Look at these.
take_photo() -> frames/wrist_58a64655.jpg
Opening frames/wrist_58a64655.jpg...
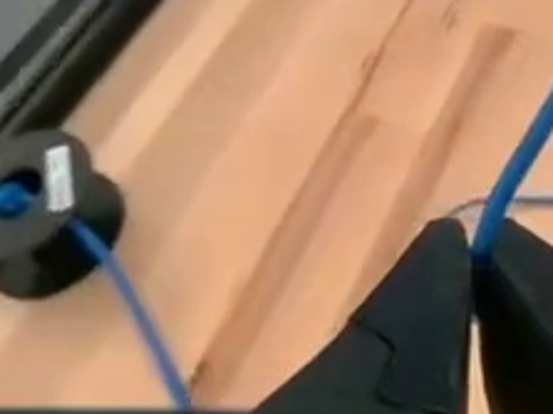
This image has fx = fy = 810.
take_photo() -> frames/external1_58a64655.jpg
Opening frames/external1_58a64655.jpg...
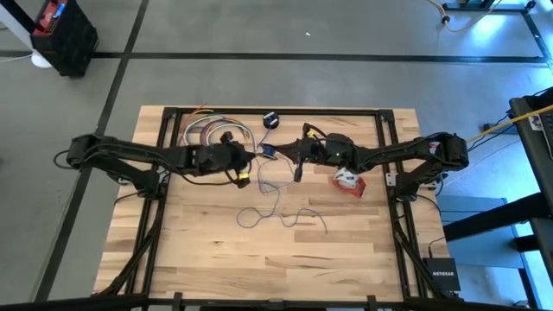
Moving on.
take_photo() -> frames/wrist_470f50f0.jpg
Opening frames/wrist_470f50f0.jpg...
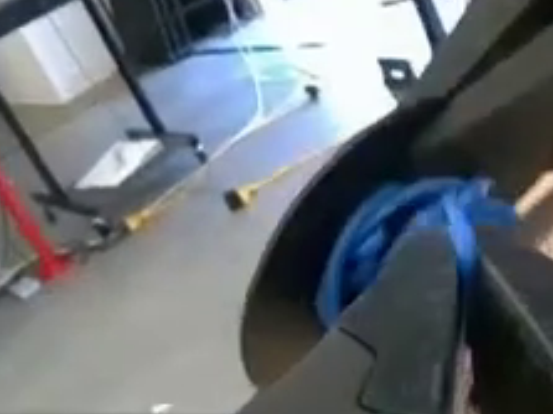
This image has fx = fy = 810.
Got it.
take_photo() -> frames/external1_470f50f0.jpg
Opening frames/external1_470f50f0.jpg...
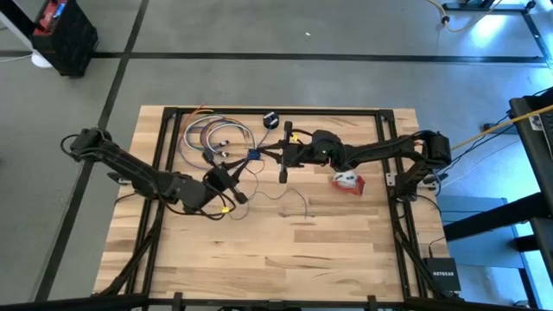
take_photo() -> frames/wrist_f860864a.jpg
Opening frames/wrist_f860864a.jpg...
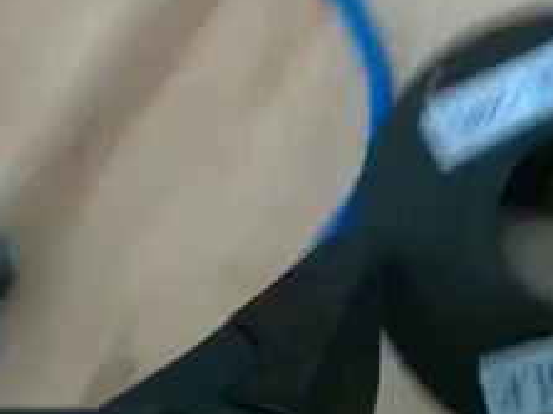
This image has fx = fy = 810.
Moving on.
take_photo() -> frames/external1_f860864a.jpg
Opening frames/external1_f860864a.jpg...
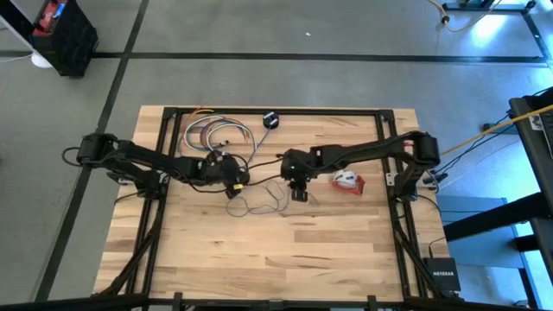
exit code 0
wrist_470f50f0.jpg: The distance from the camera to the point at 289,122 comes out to 357.9 cm.
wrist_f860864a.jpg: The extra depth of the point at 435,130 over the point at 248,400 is 6.5 cm.
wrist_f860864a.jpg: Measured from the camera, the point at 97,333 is 16.5 cm away.
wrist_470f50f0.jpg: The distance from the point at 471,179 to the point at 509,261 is 6.0 cm.
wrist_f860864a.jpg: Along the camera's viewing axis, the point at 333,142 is 16.0 cm out.
